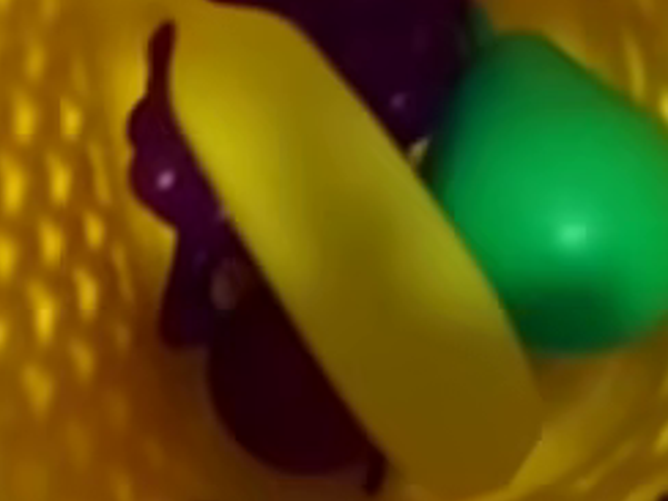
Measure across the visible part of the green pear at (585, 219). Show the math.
True size ≈ 8.1 cm
Edges: (477, 46), (655, 332)
Size in pixels = √((655 − 477)² + (332 − 46)²) = 337 px
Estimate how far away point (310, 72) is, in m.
0.190
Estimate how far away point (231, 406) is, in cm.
23.8
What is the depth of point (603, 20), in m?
0.269
